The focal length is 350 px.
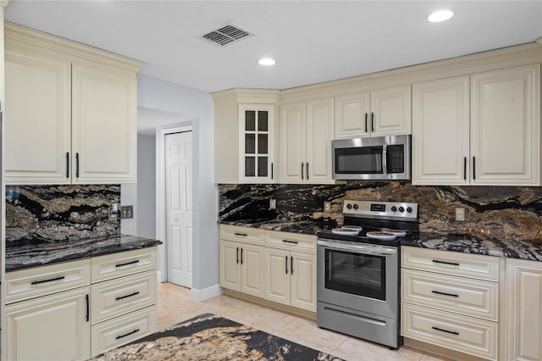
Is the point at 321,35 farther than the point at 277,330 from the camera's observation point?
No

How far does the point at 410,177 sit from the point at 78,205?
2927mm

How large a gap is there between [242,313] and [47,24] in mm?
3009

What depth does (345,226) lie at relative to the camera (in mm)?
3529

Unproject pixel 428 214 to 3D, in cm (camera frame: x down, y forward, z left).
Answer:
(33, 331, -149)

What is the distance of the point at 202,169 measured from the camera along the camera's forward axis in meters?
4.04

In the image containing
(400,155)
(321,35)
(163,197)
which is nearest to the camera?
(321,35)

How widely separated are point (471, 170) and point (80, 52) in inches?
127

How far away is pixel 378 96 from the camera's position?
11.0 ft

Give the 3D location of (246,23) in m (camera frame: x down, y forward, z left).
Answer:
(-1.03, 2.28, 0.16)

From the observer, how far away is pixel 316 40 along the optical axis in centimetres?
255

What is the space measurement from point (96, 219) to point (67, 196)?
1.03 ft

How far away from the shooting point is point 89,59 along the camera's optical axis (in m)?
2.71

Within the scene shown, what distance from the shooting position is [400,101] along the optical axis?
3229 millimetres

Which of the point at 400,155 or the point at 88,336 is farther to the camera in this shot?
the point at 400,155

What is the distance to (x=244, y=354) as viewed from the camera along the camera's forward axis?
3.55 ft

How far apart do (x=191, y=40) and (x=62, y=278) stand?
186cm

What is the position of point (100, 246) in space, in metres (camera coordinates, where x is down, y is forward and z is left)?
(0.50, 2.65, 1.30)

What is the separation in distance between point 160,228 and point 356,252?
289 cm

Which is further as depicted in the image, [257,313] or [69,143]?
[257,313]

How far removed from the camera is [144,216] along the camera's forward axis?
5906 mm

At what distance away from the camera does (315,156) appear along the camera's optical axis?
377cm

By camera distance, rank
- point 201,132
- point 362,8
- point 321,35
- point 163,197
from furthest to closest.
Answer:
point 163,197, point 201,132, point 321,35, point 362,8
